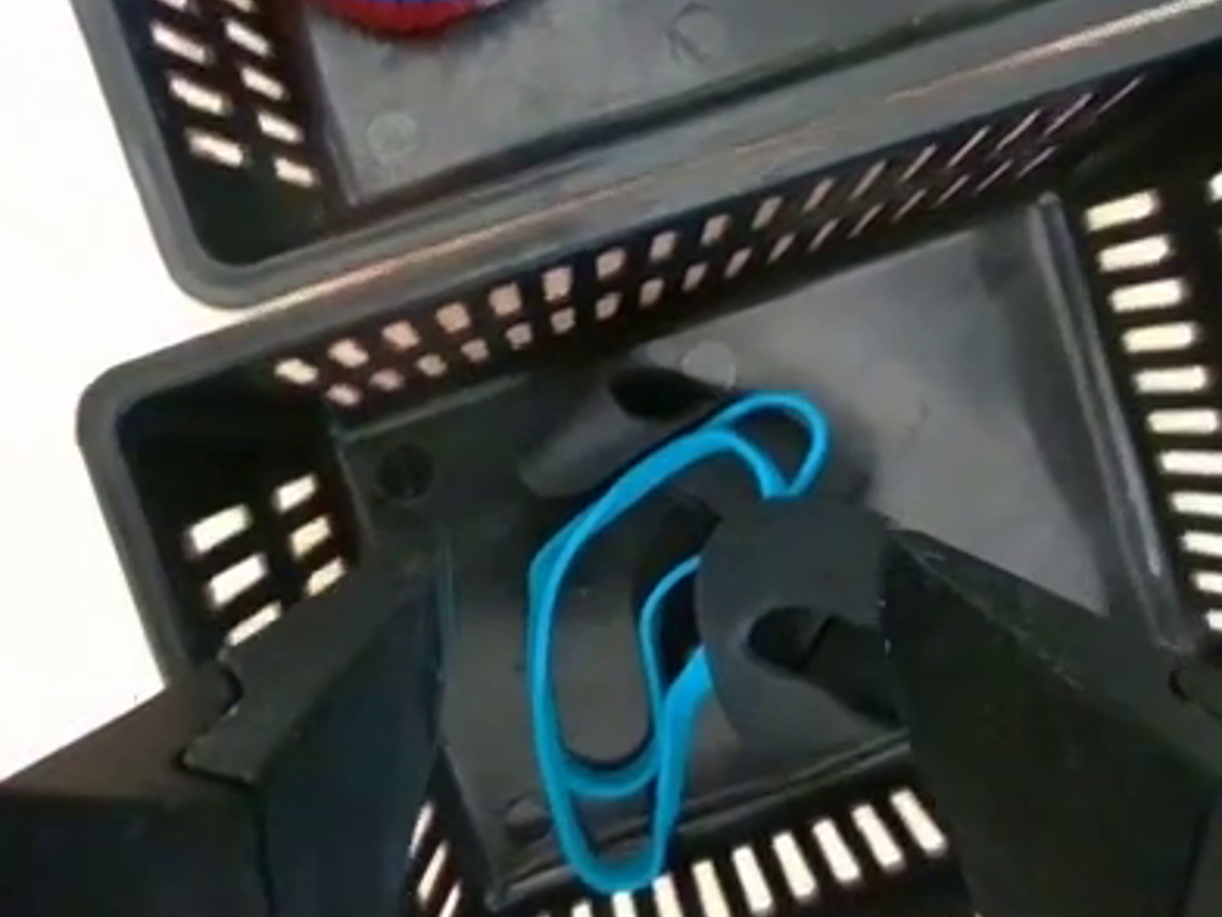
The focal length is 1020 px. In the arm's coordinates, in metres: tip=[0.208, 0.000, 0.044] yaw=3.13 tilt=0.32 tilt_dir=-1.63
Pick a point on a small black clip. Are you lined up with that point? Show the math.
Small black clip: pixel (790, 597)
Spot straight below the gripper: (644, 510)
Gap right in the picture ~ 0.019 m
Gap up in the picture ~ -0.010 m
Picture right, in the arm's axes = (cos(yaw), sin(yaw)) = (cos(3.13), sin(3.13)) = (-1.000, 0.012)
Picture up, in the arm's axes = (-sin(yaw), cos(yaw)) = (-0.012, -1.000)
Move = gap right * picture right + gap up * picture up = 0.019 * (-1.000, 0.012) + (-0.010) * (-0.012, -1.000) = (-0.019, 0.010) m
Target = tip + move = (0.208, 0.000) + (-0.019, 0.010) = (0.189, 0.010) m
Length of the move = sqrt((-0.019)**2 + 0.010**2) = 0.021 m
Lined up (within 0.02 m)? 0.021 >= 0.02, so no
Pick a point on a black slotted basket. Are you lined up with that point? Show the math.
Black slotted basket: pixel (1151, 316)
Spot straight below the gripper: (644, 510)
Gap right in the picture ~ 0.078 m
Gap up in the picture ~ 0.031 m
Picture right, in the arm's axes = (cos(yaw), sin(yaw)) = (cos(3.13), sin(3.13)) = (-1.000, 0.012)
Picture up, in the arm's axes = (-sin(yaw), cos(yaw)) = (-0.012, -1.000)
Move = gap right * picture right + gap up * picture up = 0.078 * (-1.000, 0.012) + 0.031 * (-0.012, -1.000) = (-0.078, -0.030) m
Target = tip + move = (0.208, 0.000) + (-0.078, -0.030) = (0.130, -0.030) m
Length of the move = sqrt((-0.078)**2 + (-0.030)**2) = 0.084 m
Lined up (within 0.02 m)? 0.084 >= 0.02, so no
